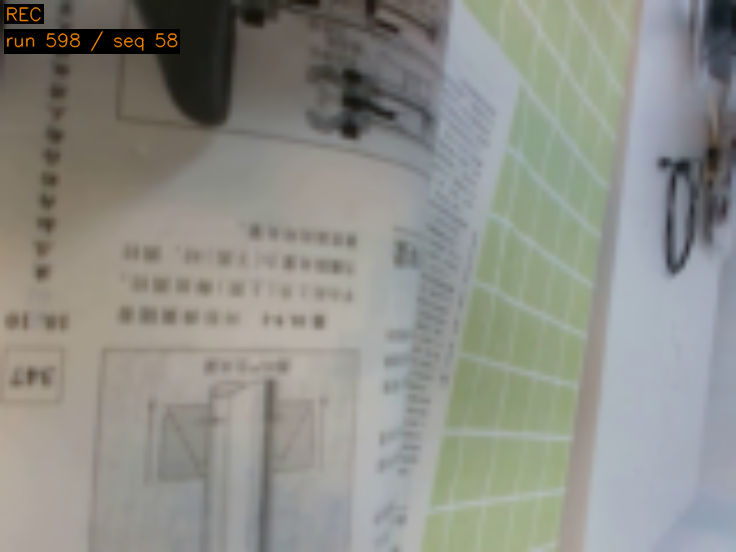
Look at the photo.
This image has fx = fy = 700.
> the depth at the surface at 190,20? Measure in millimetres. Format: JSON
{"result_mm": 82}
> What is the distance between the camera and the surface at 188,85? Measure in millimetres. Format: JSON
{"result_mm": 98}
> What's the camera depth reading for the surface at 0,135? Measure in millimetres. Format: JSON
{"result_mm": 119}
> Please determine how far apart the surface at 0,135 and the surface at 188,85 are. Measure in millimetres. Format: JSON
{"result_mm": 43}
